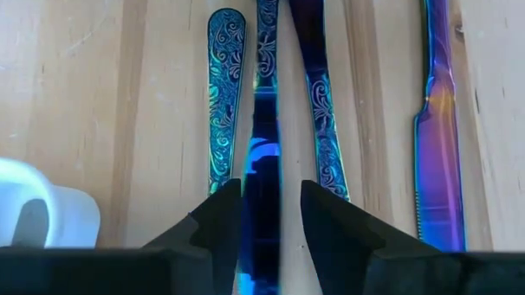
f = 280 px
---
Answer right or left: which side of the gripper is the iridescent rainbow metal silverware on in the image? right
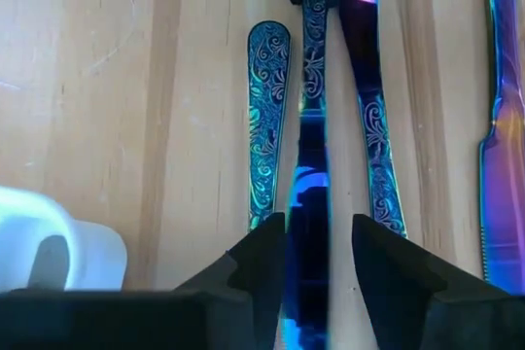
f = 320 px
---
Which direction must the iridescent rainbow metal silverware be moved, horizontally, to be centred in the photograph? left
